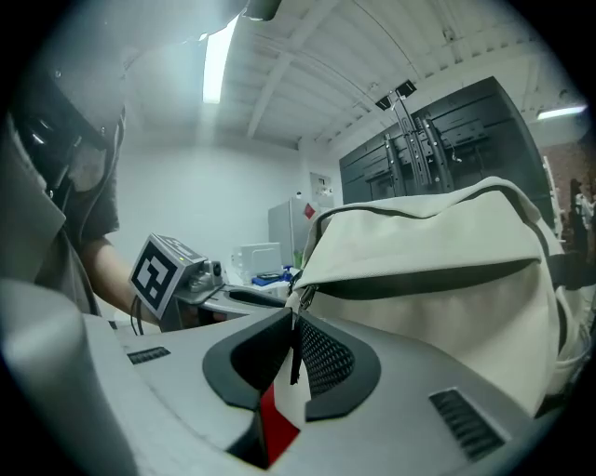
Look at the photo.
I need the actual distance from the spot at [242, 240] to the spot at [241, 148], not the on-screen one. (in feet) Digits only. 4.8
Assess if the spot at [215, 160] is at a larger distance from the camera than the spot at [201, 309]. Yes.
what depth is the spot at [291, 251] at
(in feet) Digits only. 5.2
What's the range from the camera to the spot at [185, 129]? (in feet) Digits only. 4.9
